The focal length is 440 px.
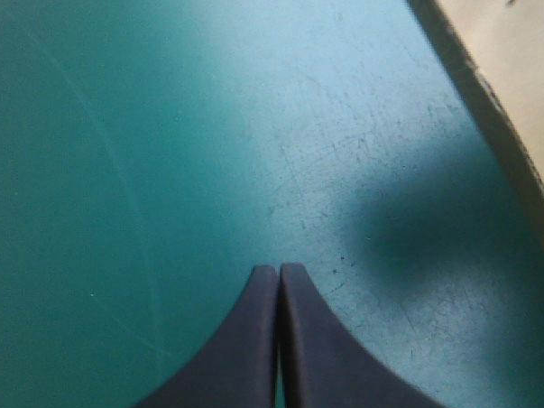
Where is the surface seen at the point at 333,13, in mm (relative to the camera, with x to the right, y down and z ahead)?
(64, -198, 456)

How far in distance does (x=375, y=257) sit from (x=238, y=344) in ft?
1.085

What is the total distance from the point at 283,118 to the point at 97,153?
186 millimetres

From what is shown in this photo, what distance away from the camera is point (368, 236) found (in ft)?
1.314

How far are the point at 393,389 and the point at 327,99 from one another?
1.283 ft

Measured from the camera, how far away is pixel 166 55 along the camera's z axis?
0.460 meters

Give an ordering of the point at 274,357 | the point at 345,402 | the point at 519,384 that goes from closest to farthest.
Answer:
the point at 345,402
the point at 274,357
the point at 519,384

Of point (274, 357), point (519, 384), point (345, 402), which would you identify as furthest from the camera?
point (519, 384)

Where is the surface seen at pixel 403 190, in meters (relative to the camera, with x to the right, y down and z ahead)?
(0.120, -0.012, 0.407)

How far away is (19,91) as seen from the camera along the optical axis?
46.5 centimetres

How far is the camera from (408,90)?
1.407 ft

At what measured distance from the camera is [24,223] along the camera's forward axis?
0.431m

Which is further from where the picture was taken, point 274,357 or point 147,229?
point 147,229

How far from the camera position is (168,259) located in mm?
410

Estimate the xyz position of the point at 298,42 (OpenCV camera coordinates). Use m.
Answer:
(0.027, -0.166, 0.451)

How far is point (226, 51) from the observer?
1.494 feet

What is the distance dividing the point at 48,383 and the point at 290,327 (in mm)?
385

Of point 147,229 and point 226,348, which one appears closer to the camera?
point 226,348

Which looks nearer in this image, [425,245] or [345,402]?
[345,402]

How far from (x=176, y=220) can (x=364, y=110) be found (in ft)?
0.682

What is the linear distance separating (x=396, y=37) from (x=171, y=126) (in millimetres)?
242

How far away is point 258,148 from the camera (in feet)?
1.404

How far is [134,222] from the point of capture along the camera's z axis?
42.1 centimetres
